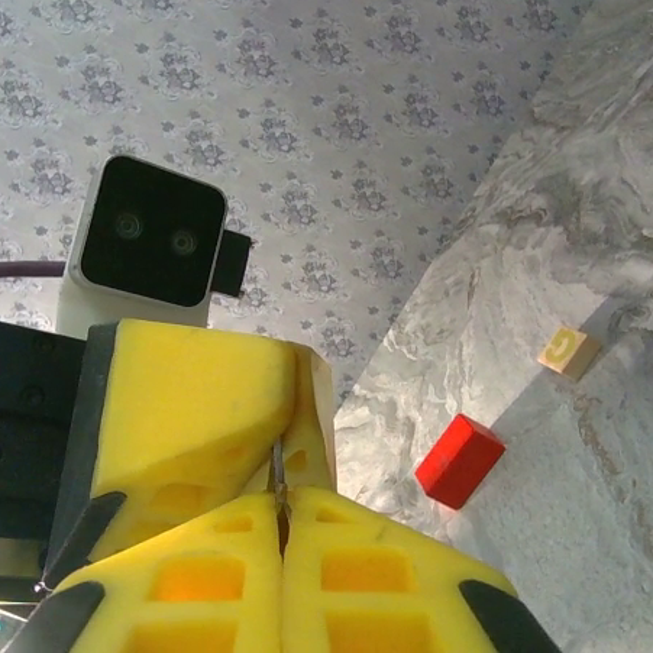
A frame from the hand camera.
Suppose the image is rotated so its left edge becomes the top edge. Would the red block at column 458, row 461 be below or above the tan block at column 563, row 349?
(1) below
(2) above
2
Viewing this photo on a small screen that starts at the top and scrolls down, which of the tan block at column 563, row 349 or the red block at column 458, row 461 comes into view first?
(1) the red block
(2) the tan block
2
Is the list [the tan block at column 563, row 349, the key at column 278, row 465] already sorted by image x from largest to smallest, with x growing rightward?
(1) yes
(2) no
1
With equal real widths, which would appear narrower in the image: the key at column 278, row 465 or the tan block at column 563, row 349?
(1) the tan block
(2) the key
1
